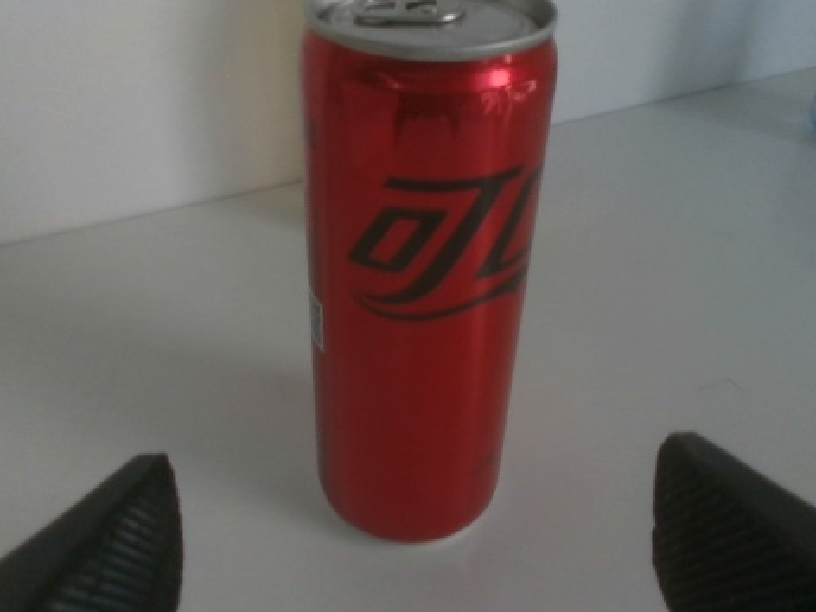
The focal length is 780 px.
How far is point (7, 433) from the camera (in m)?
0.276
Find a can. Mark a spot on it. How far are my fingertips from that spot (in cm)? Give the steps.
Where the fingertips would meet: pixel (422, 504), depth ≈ 11.9 cm
Can: pixel (422, 249), depth ≈ 17.5 cm
Ahead = object depth - fingertip depth = 17.5 - 11.9 = 5.6 cm
Right of the fingertips ≈ 0.2 cm
Down from the fingertips ≈ -4.2 cm
Total distance = √(ahead² + right² + down²) = √(5.6² + 0.2² + (-4.2)²) = 7.0 cm
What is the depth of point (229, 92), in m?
0.375
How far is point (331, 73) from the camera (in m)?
0.161
